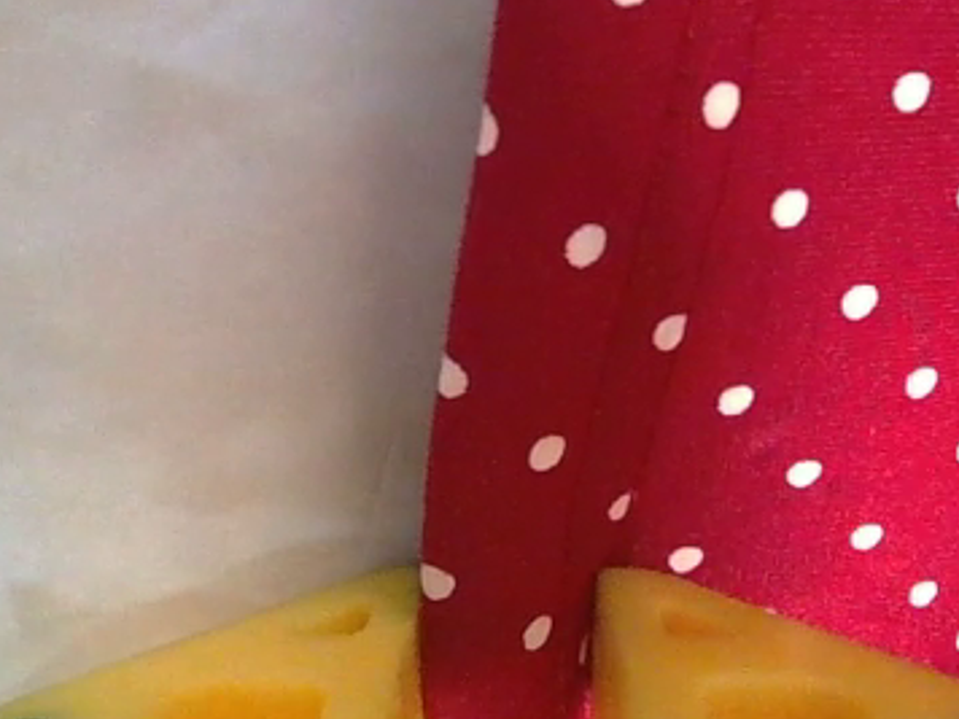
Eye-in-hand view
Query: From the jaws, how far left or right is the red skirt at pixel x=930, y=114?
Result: 1.2 inches right
